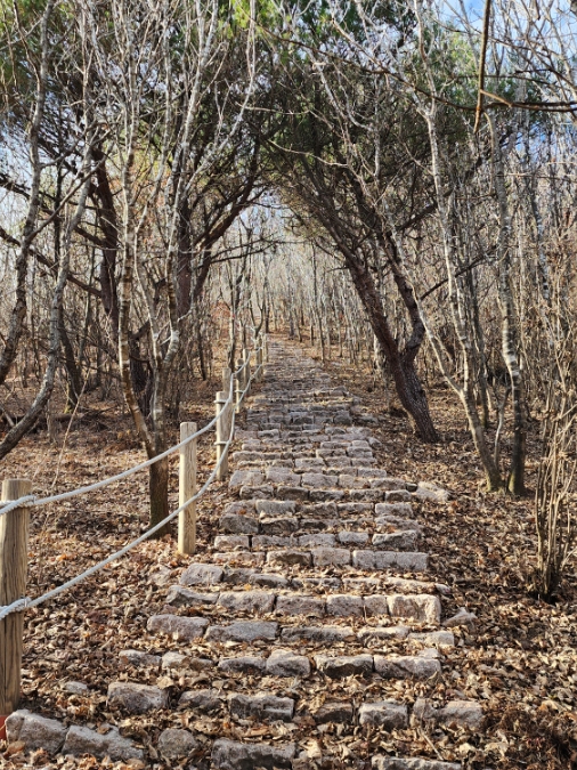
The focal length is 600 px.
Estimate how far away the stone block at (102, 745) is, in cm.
255.1
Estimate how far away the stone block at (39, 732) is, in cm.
257.4
